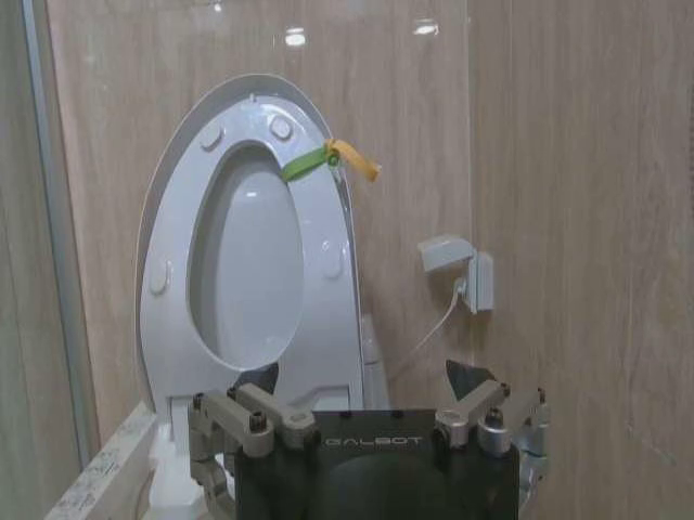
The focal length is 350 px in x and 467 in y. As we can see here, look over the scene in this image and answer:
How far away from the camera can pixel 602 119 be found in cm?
41.4

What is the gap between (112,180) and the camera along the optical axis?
36.35 inches

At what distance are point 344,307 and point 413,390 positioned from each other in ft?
1.431

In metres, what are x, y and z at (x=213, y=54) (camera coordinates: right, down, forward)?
(-0.345, -0.400, 0.884)

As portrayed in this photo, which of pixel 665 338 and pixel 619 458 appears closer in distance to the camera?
pixel 665 338

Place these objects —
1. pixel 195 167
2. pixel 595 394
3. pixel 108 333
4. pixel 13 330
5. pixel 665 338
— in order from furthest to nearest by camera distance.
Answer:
pixel 108 333 > pixel 13 330 > pixel 195 167 > pixel 595 394 > pixel 665 338

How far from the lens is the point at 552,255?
535mm

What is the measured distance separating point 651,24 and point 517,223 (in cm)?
32.4

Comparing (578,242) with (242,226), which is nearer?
(578,242)

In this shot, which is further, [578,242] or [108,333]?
[108,333]

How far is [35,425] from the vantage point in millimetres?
874

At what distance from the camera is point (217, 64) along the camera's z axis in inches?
34.88

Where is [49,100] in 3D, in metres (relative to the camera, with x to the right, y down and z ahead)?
(-0.758, -0.313, 0.882)

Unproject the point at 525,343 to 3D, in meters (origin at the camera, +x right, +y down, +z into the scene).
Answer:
(0.321, 0.108, 0.639)

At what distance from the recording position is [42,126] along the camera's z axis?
0.875m

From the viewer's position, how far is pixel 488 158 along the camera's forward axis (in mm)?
774

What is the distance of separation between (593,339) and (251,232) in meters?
0.550

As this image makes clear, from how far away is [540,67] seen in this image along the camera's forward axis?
54.8 centimetres

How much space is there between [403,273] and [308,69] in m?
0.459

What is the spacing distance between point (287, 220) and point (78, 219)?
26.96 inches

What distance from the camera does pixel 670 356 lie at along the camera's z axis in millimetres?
337

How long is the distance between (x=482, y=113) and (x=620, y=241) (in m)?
0.475

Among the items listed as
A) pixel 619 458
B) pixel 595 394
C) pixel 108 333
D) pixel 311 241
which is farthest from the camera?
pixel 108 333
